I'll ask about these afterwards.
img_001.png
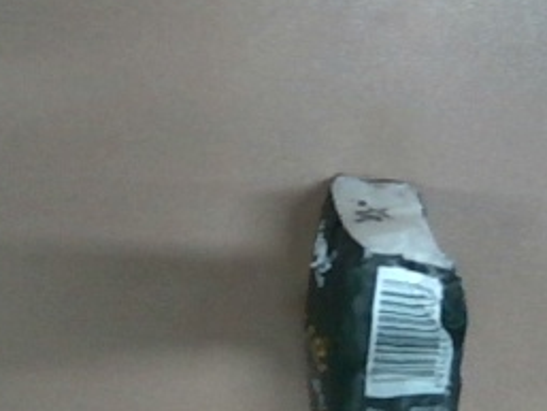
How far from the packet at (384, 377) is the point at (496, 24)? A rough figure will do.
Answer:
10 cm.
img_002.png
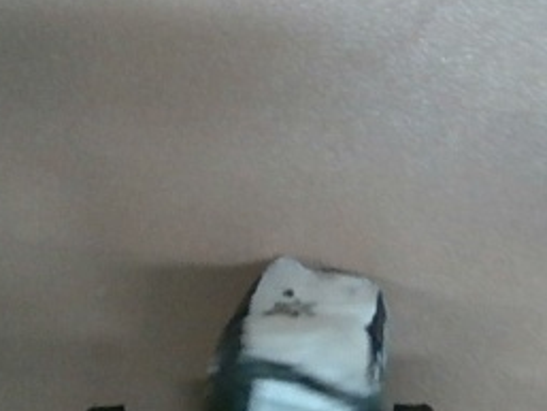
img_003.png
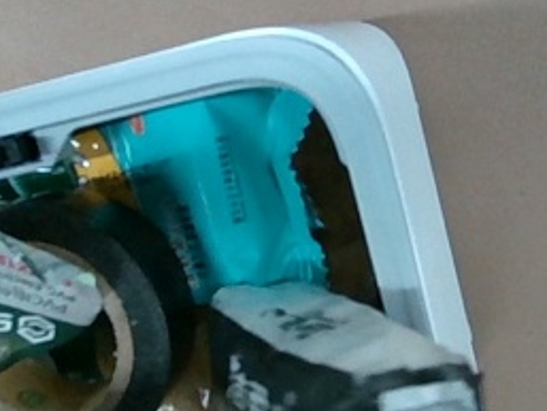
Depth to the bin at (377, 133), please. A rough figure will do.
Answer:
15 cm.
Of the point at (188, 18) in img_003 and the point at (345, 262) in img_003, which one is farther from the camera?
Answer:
The point at (188, 18) in img_003.
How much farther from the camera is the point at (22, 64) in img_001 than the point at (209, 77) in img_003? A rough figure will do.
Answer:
6 cm.
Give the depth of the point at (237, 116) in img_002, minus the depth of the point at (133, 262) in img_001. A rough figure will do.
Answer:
-6 cm.
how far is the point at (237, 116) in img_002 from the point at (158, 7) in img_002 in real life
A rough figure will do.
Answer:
3 cm.
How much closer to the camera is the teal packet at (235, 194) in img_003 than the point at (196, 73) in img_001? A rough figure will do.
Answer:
4 cm.
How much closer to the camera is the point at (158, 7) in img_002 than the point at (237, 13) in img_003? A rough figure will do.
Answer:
11 cm.
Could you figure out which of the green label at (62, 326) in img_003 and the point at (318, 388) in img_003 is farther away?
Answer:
The green label at (62, 326) in img_003.
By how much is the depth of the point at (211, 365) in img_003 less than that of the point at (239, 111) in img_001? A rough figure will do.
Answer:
5 cm.
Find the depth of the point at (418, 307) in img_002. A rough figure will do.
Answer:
17 cm.
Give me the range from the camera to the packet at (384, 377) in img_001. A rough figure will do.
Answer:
18 cm.
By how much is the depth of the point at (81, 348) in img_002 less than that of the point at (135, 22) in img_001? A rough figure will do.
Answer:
3 cm.
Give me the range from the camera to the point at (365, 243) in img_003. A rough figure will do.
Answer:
16 cm.
